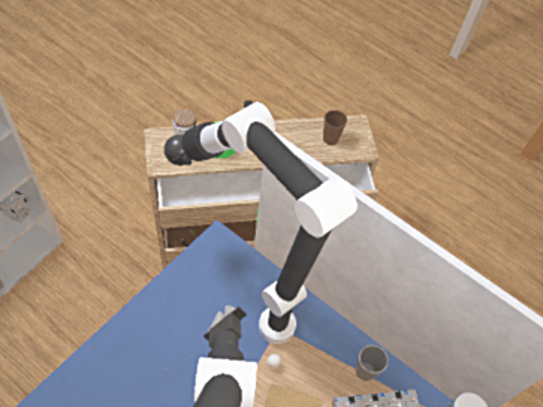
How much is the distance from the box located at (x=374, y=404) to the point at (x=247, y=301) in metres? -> About 0.38 m
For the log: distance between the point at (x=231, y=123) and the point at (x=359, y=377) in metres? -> About 0.67 m
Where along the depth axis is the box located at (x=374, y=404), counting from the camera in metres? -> About 1.29 m
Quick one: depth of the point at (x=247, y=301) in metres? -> About 1.45 m
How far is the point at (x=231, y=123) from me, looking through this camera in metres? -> About 1.06 m
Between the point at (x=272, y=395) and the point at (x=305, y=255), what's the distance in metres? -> About 0.38 m
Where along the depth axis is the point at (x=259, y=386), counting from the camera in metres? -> About 1.33 m
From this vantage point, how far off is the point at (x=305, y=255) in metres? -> About 1.03 m
